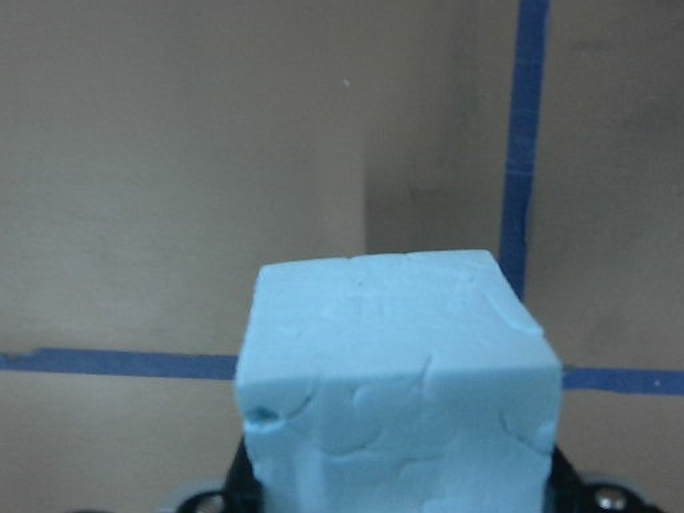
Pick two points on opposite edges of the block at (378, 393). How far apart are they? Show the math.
Physical size ≈ 5.8 cm
Edge pixels: (236, 393), (559, 393)
Apparent size = 559 - 236 = 323 px
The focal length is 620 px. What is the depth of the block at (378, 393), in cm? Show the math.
Distance = focal length × physical size / apparent size = 620 × 5.8 / 323 = 11.1 cm
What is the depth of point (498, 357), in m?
0.113
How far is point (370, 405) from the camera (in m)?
0.113
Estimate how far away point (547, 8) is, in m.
0.203
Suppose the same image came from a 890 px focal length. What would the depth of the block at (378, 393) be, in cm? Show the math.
Distance = focal length × physical size / apparent size = 890 × 5.8 / 323 = 16.0 cm
